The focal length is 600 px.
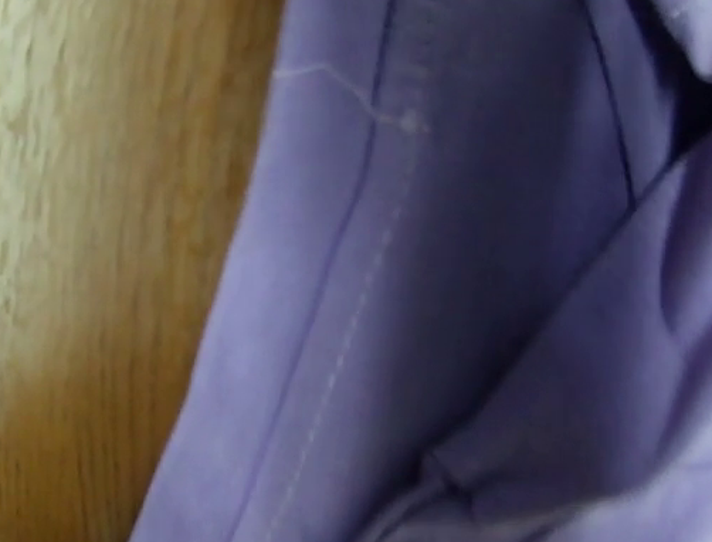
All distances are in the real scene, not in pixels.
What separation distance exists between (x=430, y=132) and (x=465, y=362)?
0.102ft

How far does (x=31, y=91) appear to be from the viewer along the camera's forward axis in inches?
2.41

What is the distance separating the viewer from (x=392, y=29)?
0.068m

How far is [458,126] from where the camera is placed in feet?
0.241

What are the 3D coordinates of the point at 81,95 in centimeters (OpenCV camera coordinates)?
(-3.2, -2.1, 6.3)

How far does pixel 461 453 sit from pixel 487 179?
0.037 metres

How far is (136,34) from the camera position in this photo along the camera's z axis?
0.206 feet

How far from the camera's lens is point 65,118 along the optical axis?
2.50 inches

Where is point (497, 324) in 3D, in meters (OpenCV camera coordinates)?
(0.020, 0.007, 0.081)

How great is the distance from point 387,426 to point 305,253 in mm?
26

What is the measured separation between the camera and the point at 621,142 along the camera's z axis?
0.078m

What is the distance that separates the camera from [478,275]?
0.079 m

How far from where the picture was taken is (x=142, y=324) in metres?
0.073

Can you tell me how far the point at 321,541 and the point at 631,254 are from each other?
0.201 feet

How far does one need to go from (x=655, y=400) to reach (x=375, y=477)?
0.152 feet

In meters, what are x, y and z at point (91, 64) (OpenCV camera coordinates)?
(-0.030, -0.025, 0.062)

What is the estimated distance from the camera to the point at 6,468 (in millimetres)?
73
